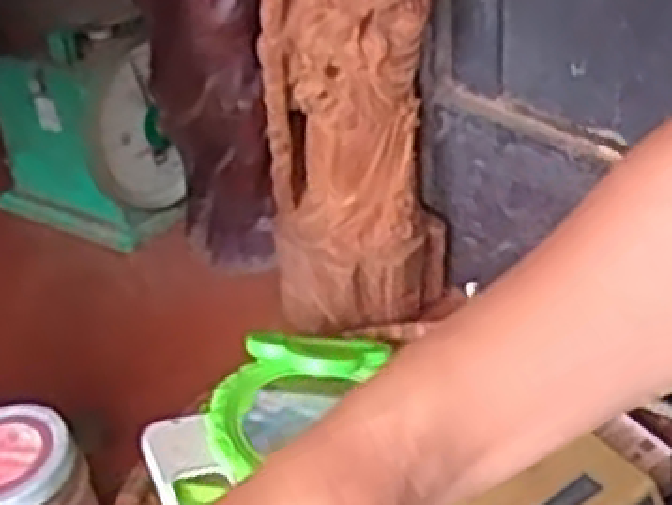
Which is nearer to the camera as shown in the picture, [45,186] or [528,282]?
[528,282]

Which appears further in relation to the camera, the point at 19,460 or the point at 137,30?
the point at 137,30

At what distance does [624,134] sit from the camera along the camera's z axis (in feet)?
2.277

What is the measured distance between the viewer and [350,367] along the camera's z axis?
0.707 m

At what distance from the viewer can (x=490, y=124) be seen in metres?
0.741

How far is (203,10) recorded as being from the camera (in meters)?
0.713

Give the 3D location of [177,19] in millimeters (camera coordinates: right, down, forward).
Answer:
(-104, -154, 755)

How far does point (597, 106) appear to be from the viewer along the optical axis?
27.55 inches

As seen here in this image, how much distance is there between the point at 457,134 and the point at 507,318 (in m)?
0.448

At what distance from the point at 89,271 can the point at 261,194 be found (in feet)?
0.468

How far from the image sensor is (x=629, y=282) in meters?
0.347

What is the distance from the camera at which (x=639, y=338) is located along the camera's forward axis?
347mm

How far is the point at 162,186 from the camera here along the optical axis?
36.15 inches

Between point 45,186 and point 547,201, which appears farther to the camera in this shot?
point 45,186

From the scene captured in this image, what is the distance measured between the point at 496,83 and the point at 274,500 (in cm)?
51.0

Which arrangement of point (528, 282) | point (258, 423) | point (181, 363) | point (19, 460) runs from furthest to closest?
point (181, 363), point (258, 423), point (19, 460), point (528, 282)

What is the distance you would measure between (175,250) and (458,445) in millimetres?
621

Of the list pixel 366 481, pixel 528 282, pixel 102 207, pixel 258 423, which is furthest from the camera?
pixel 102 207

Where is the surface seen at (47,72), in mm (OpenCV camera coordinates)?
(-211, -134, 859)

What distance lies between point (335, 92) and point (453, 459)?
0.406 metres

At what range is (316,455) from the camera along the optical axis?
300 mm

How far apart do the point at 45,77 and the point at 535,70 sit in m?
0.368

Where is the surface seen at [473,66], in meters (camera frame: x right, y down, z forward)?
(0.093, -0.126, 0.756)
